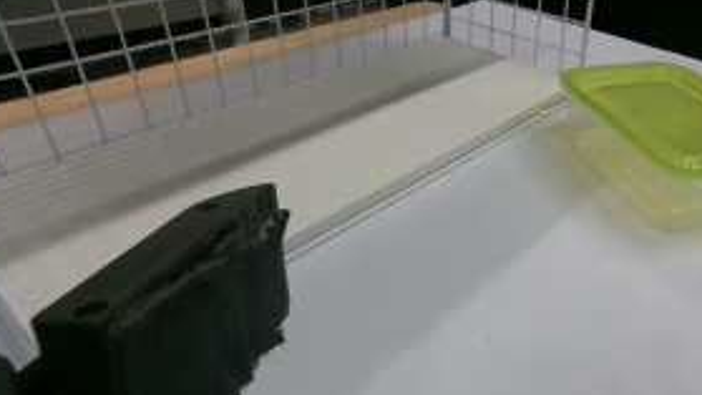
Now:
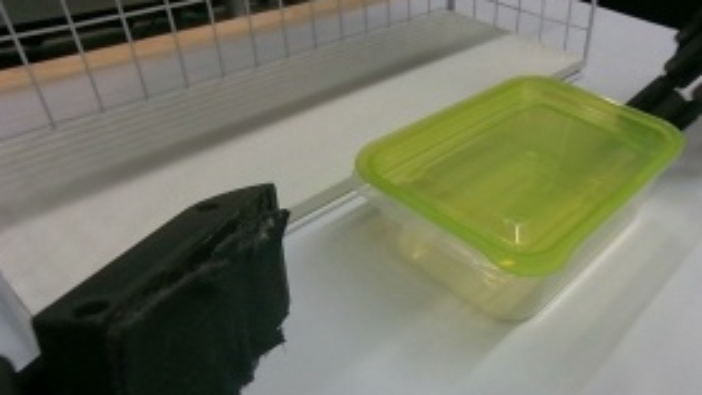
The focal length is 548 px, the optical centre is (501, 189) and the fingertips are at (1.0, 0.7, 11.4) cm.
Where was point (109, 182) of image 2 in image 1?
[113, 213]
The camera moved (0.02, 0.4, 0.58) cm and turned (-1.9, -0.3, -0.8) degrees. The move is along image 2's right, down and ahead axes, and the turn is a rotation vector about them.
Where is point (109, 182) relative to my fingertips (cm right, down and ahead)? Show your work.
Same point in image 1: (113, 213)
Lens distortion: small
Corrected for the turn = (113, 213) rotated by (1.9, 0.3, 0.8) degrees = (117, 189)
Parallax in x = 117 - 109 = 8 px, too small to triangulate
Depth by eye: about 27.6 cm
Right of the camera: about -19.9 cm
Down from the camera: about -0.3 cm
From the fingertips = (right, down, depth) - fingertips = (-19.9, -0.3, 27.6) - (1.0, 0.7, 11.4) = (-20.9, -1.0, 16.2) cm
Would the fingertips close on that exact spot? no
